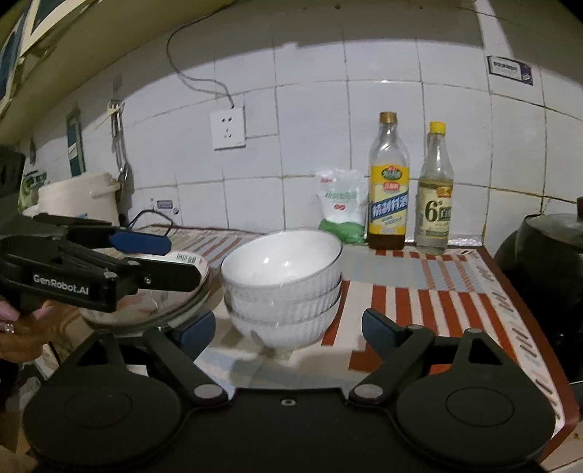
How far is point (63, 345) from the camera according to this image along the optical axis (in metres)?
0.281

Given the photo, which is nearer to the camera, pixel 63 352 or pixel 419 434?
pixel 419 434

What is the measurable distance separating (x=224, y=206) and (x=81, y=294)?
575mm

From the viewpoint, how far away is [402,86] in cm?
42.5

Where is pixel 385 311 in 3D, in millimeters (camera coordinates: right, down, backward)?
(123, 75, -321)

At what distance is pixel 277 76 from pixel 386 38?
24.9 cm

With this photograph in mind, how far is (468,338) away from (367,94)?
523 millimetres

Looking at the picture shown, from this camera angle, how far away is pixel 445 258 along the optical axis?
0.447 metres

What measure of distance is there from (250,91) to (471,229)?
57.1cm

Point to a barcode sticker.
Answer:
(187, 258)

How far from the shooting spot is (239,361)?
0.260 metres

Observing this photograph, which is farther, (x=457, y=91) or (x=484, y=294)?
(x=457, y=91)

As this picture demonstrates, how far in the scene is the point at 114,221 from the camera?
707mm

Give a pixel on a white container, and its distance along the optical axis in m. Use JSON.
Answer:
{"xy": [78, 197], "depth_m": 0.559}

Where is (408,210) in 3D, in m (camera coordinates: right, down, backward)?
(0.250, -0.086, -0.518)

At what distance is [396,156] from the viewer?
0.436 m

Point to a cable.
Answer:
(163, 215)

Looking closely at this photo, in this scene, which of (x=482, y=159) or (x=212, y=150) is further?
(x=212, y=150)

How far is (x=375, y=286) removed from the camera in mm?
379

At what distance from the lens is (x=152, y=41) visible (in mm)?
527
